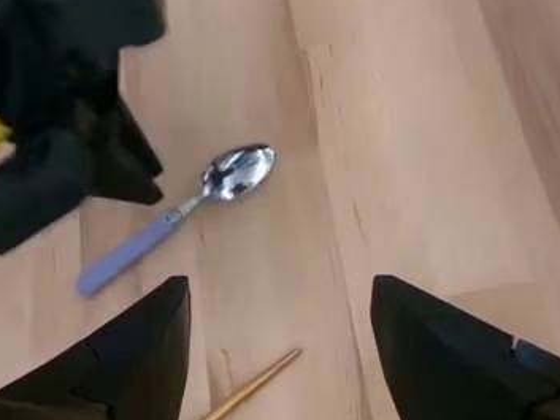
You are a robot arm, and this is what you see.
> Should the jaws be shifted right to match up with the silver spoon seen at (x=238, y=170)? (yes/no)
No.
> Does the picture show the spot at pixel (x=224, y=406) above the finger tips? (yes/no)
No.
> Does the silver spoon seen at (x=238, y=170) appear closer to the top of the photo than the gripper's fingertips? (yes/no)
Yes.
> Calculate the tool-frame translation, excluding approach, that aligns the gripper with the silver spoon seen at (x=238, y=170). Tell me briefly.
Shift 0.01 metres to the left and 0.04 metres down.
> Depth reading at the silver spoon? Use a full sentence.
The estimated depth of the silver spoon from the camera is 0.34 metres.
